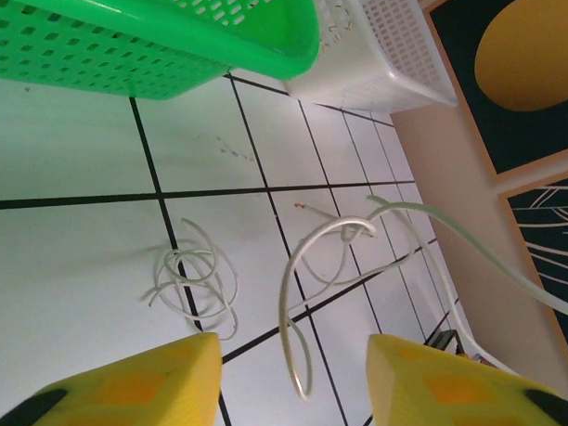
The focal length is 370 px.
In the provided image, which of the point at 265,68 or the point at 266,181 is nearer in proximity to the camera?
the point at 265,68

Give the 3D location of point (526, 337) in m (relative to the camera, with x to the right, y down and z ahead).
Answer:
(0.396, 0.203, 0.587)

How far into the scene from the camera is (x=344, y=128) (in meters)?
0.45

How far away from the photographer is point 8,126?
162mm

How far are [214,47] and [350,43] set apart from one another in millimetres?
188

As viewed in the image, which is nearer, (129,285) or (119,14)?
(119,14)

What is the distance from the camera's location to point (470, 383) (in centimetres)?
6.9

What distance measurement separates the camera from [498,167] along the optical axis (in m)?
0.60

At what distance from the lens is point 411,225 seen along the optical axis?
51.6 centimetres

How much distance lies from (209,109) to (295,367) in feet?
0.63

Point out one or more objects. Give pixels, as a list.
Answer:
- white cable (285, 300)

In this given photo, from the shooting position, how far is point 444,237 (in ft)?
2.11

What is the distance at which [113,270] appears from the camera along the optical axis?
6.95 inches

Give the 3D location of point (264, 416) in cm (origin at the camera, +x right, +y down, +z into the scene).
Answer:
(-1.2, 12.0, 21.5)

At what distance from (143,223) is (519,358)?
0.65m

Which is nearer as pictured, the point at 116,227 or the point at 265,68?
the point at 265,68

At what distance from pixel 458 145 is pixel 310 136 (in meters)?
0.37

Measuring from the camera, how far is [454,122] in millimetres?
628
